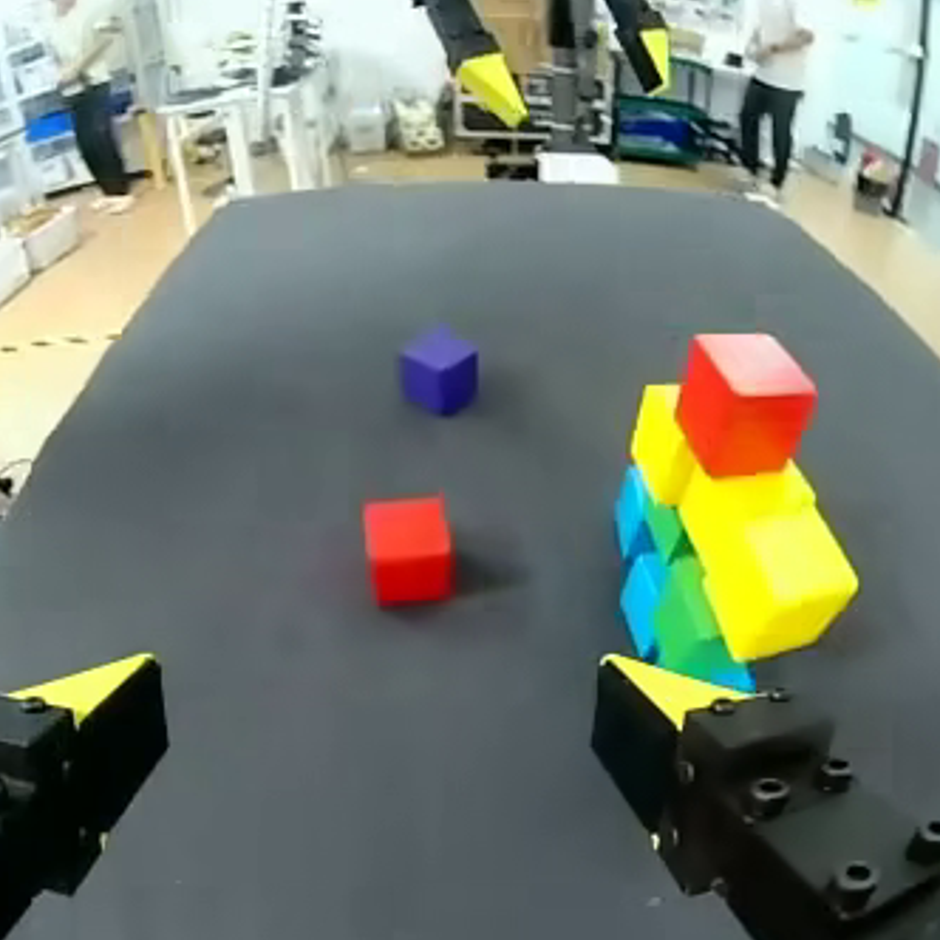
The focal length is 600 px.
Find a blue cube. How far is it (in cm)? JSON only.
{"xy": [644, 587], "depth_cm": 20.6}
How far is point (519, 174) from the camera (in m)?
2.794
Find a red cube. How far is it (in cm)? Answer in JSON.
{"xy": [751, 397], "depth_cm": 13.5}
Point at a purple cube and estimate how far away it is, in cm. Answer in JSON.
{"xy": [434, 363], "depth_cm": 30.5}
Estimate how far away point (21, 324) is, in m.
2.208
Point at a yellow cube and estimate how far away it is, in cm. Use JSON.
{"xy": [788, 581], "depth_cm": 12.6}
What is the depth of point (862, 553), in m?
0.226
